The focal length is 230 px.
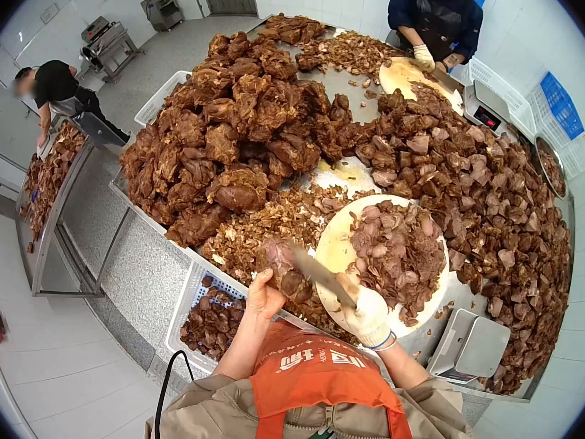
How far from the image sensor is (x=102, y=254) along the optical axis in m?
1.584

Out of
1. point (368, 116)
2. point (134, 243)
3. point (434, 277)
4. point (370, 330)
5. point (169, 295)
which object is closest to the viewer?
point (370, 330)

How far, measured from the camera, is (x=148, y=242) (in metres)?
1.590

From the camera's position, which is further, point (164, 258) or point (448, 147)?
point (164, 258)

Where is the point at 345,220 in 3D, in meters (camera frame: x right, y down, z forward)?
(0.154, 0.002, 0.649)

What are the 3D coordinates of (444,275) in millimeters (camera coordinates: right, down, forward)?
(480, 175, 579)

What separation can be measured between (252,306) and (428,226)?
1.733 feet

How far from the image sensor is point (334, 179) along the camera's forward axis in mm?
722

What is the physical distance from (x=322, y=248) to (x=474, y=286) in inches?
22.65

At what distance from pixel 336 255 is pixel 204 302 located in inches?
34.32

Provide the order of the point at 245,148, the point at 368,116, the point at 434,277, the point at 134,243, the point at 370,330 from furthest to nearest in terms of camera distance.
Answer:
the point at 134,243
the point at 368,116
the point at 245,148
the point at 434,277
the point at 370,330

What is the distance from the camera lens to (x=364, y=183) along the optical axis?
0.708 meters

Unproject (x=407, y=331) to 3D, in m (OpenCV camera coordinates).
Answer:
(0.341, 0.331, 0.547)

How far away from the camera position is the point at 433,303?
55.9cm

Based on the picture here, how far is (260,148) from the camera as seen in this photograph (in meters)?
0.657

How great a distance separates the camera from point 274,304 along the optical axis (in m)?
0.408

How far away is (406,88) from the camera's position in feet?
2.524

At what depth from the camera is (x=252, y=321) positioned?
39.2cm

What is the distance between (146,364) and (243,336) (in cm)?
170.8

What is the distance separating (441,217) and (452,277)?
0.209m

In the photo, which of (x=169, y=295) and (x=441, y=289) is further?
(x=169, y=295)

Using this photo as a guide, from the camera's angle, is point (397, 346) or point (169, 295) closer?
point (397, 346)

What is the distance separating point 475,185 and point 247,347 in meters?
0.803
